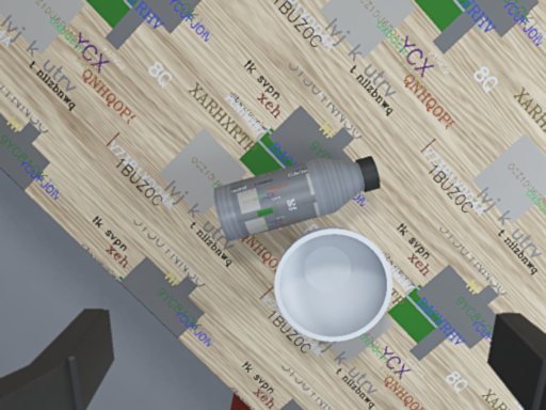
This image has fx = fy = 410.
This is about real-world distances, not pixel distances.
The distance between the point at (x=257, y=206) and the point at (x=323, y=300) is 4.8 inches.
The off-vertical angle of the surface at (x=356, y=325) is 7°.
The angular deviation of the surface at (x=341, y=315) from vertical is 27°.
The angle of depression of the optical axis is 81°.
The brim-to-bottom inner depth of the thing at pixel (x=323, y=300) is 1.9 inches.
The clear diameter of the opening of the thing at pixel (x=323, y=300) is 3.6 inches.
